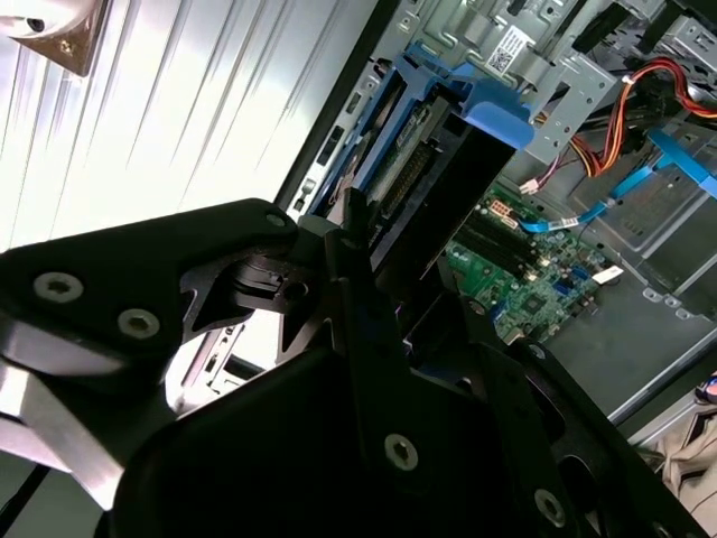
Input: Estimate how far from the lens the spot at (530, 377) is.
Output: 4.5 in
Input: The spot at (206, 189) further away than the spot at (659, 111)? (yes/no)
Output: yes
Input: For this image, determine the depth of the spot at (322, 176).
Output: 11.2 in
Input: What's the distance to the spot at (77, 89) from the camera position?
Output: 16.7 in
